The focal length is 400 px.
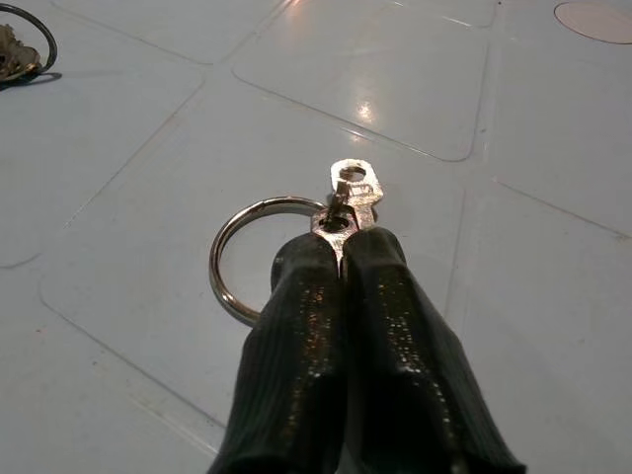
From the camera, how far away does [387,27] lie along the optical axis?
19.6 cm

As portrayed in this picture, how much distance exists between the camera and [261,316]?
0.08m

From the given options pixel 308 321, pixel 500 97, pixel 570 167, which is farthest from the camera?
pixel 500 97

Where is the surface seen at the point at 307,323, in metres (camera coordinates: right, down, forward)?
(-0.001, 0.016, 0.066)

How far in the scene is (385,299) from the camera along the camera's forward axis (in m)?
0.07

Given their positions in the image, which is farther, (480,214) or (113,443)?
(480,214)

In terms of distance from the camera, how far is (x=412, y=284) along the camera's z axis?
0.07 metres

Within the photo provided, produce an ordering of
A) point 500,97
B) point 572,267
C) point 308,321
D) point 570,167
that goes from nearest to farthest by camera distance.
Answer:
point 308,321 → point 572,267 → point 570,167 → point 500,97

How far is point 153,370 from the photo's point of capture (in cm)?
9.1

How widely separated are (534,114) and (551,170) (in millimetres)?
33

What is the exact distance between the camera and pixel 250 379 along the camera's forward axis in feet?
0.21

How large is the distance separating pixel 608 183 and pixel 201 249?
5.55 inches

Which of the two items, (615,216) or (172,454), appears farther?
(615,216)

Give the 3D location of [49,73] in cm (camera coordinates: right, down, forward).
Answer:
(-10.1, -6.0, 15.5)

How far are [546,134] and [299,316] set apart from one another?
137mm

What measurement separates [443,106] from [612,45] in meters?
0.12

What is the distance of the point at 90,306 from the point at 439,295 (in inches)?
3.57

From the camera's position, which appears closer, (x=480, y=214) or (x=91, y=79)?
(x=480, y=214)

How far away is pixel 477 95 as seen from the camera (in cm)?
16.6

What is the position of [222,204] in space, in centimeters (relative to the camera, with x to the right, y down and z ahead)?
(-2.7, -0.8, 12.2)

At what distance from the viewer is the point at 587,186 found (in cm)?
13.8

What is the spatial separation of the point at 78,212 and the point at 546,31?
23.2 cm

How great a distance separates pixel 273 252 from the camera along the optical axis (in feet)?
0.37
